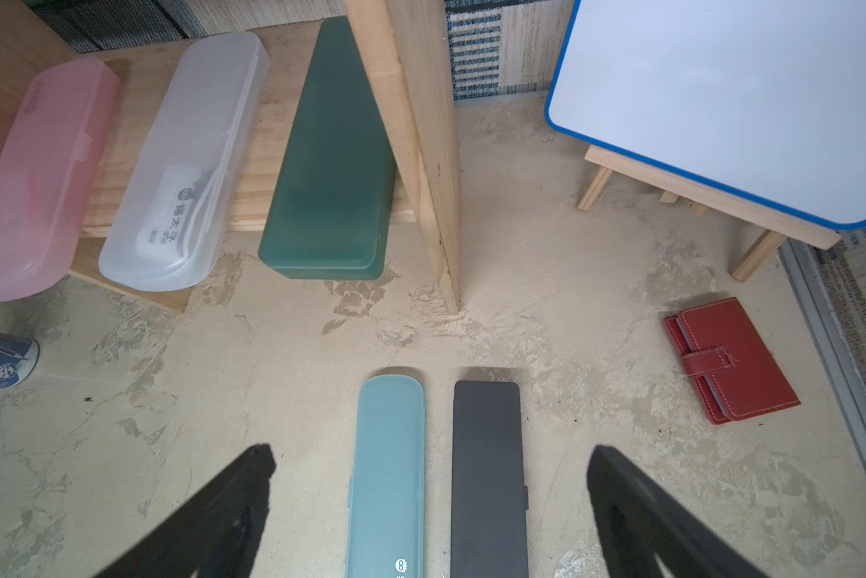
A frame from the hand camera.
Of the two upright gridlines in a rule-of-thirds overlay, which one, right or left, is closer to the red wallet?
Right

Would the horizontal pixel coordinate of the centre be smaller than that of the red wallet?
Yes

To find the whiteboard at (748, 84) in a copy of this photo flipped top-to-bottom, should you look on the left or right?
Right

